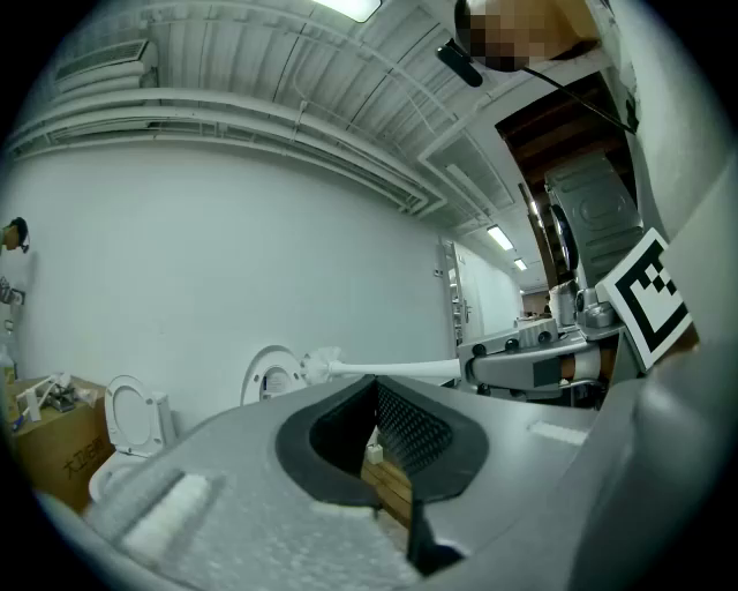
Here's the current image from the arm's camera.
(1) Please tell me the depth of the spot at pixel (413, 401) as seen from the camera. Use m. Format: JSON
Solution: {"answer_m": 0.07}
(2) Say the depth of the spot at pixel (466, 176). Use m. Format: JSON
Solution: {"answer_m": 1.54}
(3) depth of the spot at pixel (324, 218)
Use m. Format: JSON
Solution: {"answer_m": 1.39}
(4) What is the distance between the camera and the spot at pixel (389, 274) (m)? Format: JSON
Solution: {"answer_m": 1.68}
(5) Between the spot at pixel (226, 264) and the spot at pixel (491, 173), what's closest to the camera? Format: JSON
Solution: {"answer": "spot at pixel (226, 264)"}
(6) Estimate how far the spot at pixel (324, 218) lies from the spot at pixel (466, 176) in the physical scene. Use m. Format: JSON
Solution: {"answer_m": 1.57}
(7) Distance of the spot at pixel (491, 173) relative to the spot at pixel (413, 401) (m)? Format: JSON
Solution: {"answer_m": 2.59}
